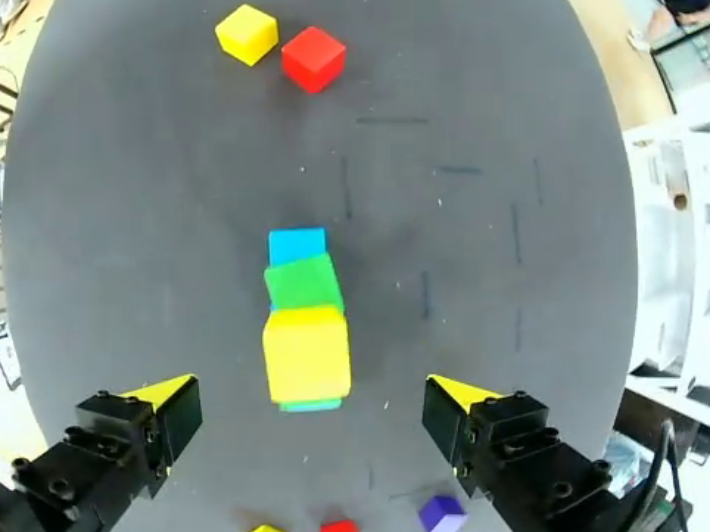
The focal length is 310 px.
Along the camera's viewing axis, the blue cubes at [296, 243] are 164mm out.
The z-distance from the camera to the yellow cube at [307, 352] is 107mm.
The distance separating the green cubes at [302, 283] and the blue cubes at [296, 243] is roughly 35mm.
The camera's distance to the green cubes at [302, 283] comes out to 136mm.
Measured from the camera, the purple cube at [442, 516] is 197mm away.
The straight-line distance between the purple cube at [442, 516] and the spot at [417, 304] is 194mm.
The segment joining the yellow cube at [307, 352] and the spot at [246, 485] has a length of 184mm.
